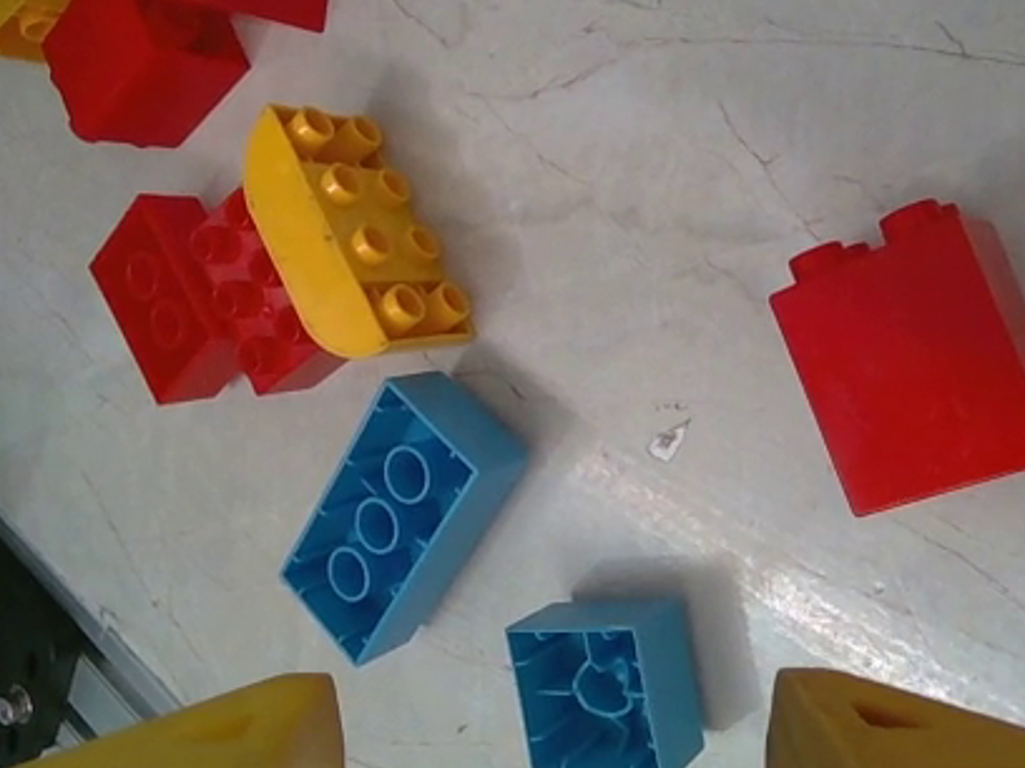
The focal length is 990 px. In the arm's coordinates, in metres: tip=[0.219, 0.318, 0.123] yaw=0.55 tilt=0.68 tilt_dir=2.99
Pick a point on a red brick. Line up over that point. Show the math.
Red brick: at (920, 357)
Going straight down, the gripper lands at: (861, 515)
Offset right in the image ≈ 0.017 m
Offset up in the image ≈ 0.032 m
Image right, in the arm's axes = (cos(yaw), sin(yaw)) = (cos(0.55), sin(0.55)) = (0.853, 0.523)
Image up, in the arm's axes = (-sin(yaw), cos(yaw)) = (-0.523, 0.853)
Move = offset right * image right + offset up * image up = 0.017 * (0.853, 0.523) + 0.032 * (-0.523, 0.853) = (-0.002, 0.036) m
Goal = tip + move = (0.219, 0.318) + (-0.002, 0.036) = (0.217, 0.354) m
Length of the move = sqrt((-0.002)^2 + 0.036^2) = 0.036 m
Lined up already (within 0.02 m)? 0.036 >= 0.02, so no
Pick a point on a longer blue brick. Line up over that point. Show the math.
Longer blue brick: at (403, 515)
Going straight down, the gripper lands at: (861, 515)
Offset right in the image ≈ -0.097 m
Offset up in the image ≈ -0.005 m
Image right, in the arm's axes = (cos(yaw), sin(yaw)) = (cos(0.55), sin(0.55)) = (0.853, 0.523)
Image up, in the arm's axes = (-sin(yaw), cos(yaw)) = (-0.523, 0.853)
Move = offset right * image right + offset up * image up = -0.097 * (0.853, 0.523) + (-0.005) * (-0.523, 0.853) = (-0.080, -0.055) m
Goal = tip + move = (0.219, 0.318) + (-0.080, -0.055) = (0.139, 0.263) m
Length of the move = sqrt((-0.080)^2 + (-0.055)^2) = 0.097 m
Lined up already (within 0.02 m)? 0.097 >= 0.02, so no
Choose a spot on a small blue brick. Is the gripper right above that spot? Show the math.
Small blue brick: at (606, 686)
Going straight down, the gripper lands at: (861, 515)
Offset right in the image ≈ -0.051 m
Offset up in the image ≈ -0.039 m
Image right, in the arm's axes = (cos(yaw), sin(yaw)) = (cos(0.55), sin(0.55)) = (0.853, 0.523)
Image up, in the arm's axes = (-sin(yaw), cos(yaw)) = (-0.523, 0.853)
Move = offset right * image right + offset up * image up = -0.051 * (0.853, 0.523) + (-0.039) * (-0.523, 0.853) = (-0.023, -0.060) m
Goal = tip + move = (0.219, 0.318) + (-0.023, -0.060) = (0.196, 0.258) m
Length of the move = sqrt((-0.023)^2 + (-0.060)^2) = 0.064 m
Lined up (within 0.02 m)? 0.064 >= 0.02, so no
